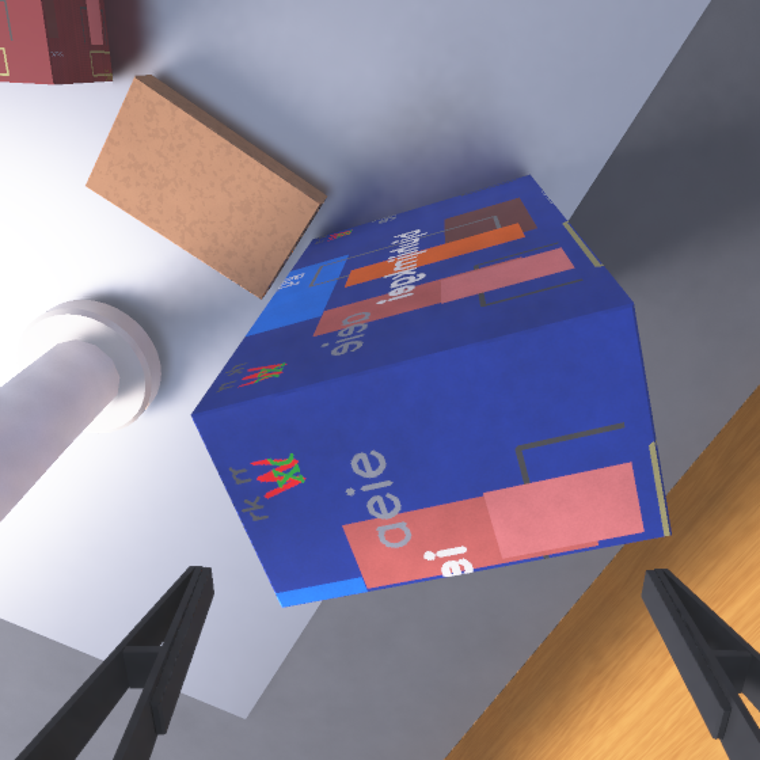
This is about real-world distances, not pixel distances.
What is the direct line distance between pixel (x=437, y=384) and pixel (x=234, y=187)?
233 millimetres
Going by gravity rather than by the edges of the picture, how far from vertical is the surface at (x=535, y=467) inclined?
90 deg
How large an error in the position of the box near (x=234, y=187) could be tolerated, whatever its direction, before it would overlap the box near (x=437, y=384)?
6 millimetres
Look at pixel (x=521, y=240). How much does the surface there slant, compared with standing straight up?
0 deg
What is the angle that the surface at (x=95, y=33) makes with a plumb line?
0 deg
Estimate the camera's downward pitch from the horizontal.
64 deg
